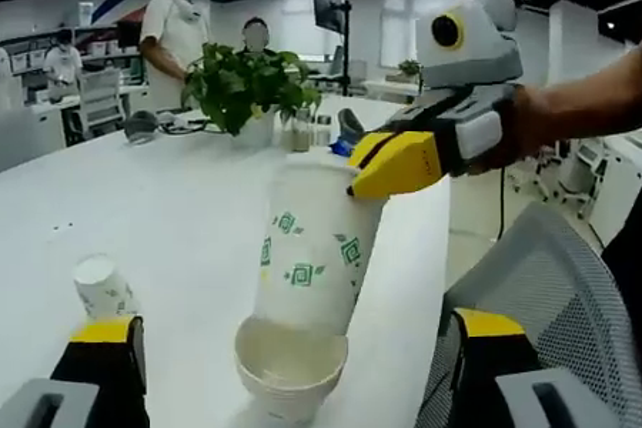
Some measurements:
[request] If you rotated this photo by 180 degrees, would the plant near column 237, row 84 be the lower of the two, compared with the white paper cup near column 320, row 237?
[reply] yes
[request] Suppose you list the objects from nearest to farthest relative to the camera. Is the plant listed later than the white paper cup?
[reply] yes
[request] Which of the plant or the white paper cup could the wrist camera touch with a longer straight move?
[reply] the plant
